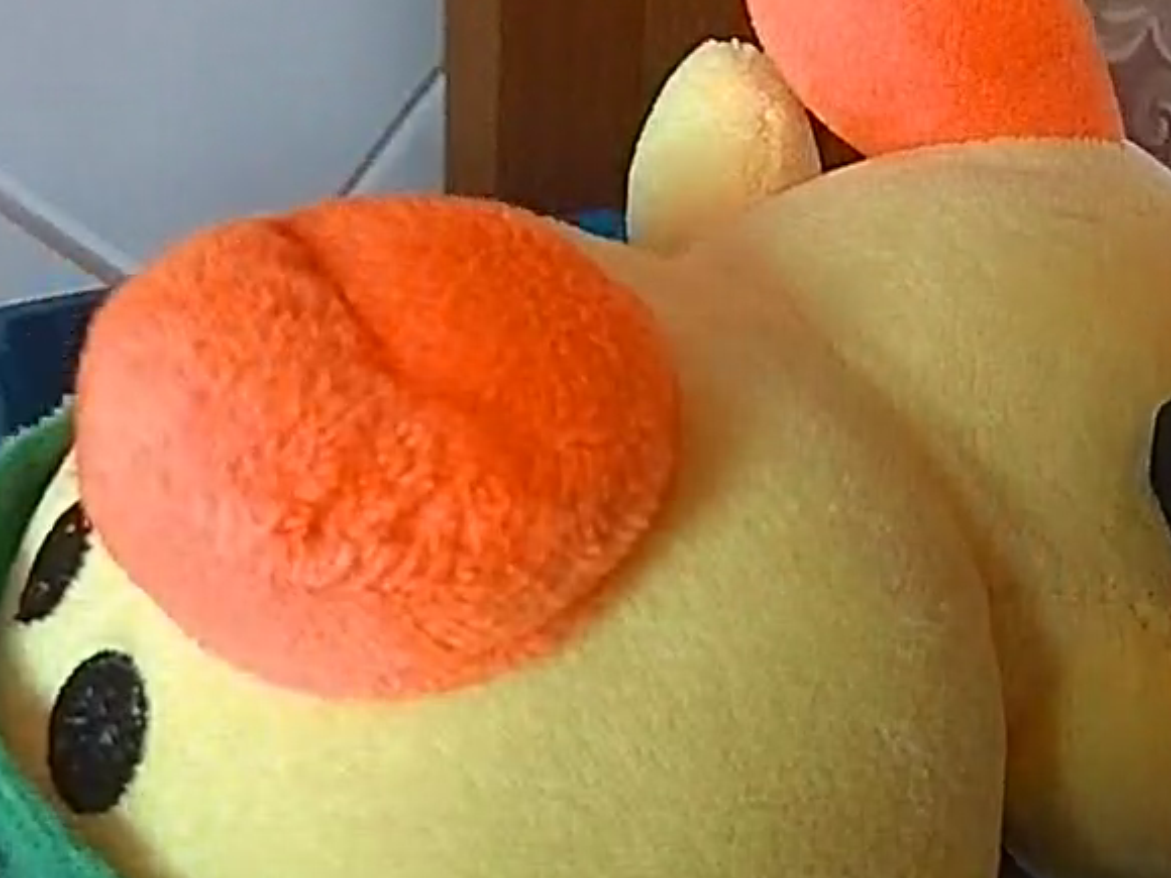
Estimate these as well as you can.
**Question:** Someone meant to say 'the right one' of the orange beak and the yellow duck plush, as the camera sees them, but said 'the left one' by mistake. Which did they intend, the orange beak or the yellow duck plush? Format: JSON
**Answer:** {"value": "the yellow duck plush"}

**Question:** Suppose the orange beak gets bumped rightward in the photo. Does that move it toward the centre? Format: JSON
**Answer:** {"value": "yes"}

